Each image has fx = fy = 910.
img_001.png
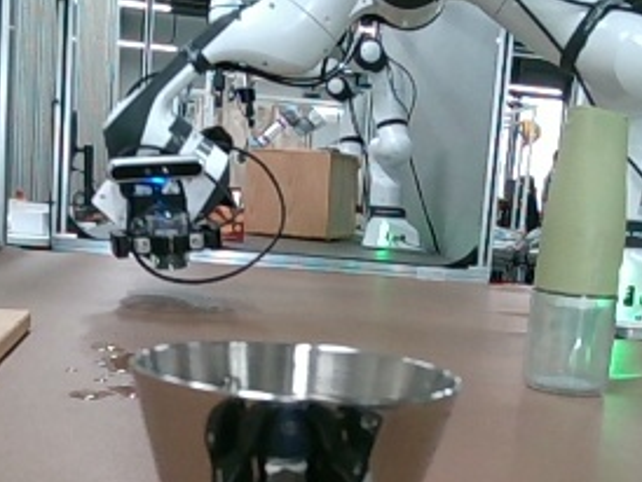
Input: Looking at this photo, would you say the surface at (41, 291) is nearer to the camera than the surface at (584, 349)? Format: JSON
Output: {"value": false}
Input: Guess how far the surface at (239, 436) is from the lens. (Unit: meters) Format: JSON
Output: {"value_m": 0.111}
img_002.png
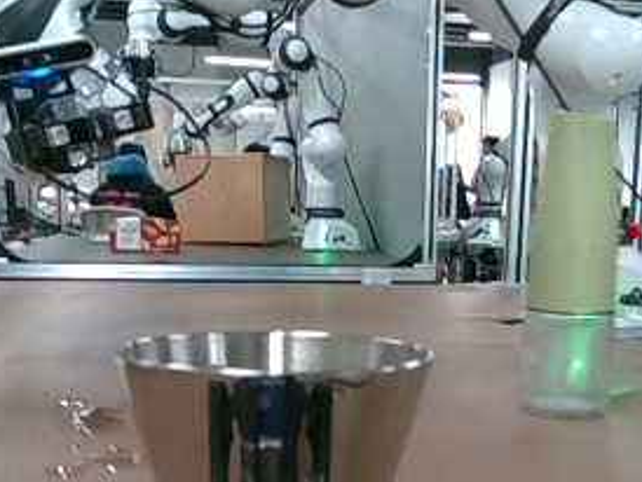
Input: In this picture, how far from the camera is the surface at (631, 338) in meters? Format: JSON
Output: {"value_m": 1.152}
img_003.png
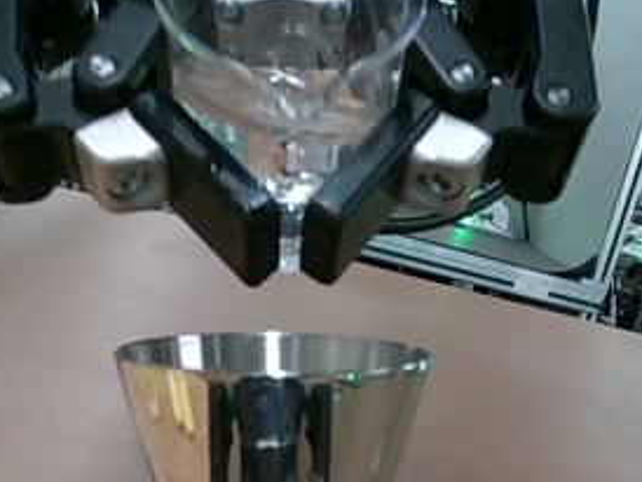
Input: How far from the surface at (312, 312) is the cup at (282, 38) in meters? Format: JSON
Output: {"value_m": 0.734}
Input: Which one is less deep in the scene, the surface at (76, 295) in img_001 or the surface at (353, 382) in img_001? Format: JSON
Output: {"value": "surface at (353, 382) in img_001"}
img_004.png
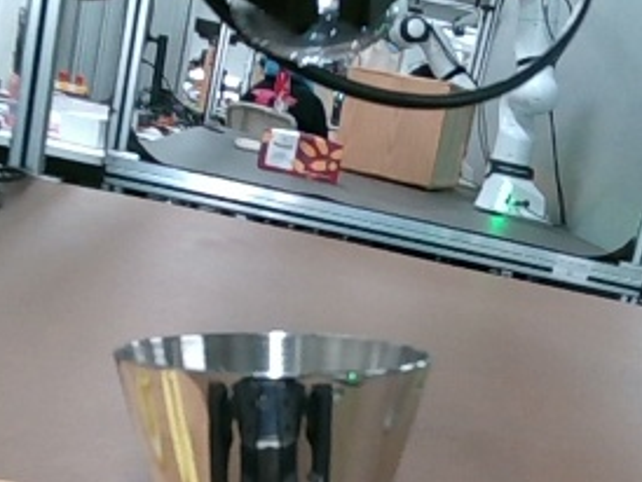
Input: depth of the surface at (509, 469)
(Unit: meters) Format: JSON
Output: {"value_m": 0.549}
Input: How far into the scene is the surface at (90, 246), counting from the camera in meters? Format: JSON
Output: {"value_m": 0.954}
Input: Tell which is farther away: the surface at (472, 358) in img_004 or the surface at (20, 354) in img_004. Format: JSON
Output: {"value": "surface at (472, 358) in img_004"}
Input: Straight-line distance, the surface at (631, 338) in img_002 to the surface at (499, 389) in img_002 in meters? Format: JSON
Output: {"value_m": 0.410}
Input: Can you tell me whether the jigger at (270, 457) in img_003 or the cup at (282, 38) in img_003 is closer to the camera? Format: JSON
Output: {"value": "jigger"}
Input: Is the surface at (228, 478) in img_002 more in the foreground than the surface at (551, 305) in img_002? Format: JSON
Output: {"value": true}
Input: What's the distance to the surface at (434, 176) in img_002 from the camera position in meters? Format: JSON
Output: {"value_m": 2.535}
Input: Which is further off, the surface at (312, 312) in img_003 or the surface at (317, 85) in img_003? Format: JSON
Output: {"value": "surface at (312, 312) in img_003"}
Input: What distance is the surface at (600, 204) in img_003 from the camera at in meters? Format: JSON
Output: {"value_m": 2.091}
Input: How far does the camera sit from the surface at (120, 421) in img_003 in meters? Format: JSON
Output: {"value_m": 0.500}
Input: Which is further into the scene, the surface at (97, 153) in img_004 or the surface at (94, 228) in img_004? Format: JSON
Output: {"value": "surface at (97, 153) in img_004"}
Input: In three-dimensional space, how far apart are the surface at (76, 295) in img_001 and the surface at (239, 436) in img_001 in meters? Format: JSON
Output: {"value_m": 1.096}
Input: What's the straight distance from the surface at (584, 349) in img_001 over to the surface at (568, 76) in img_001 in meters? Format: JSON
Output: {"value_m": 0.498}
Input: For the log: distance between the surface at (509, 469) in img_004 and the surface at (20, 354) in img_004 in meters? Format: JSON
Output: {"value_m": 0.315}
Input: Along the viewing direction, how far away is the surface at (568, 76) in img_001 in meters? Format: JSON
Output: {"value_m": 1.146}
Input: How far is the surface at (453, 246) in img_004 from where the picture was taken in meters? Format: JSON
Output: {"value_m": 1.978}
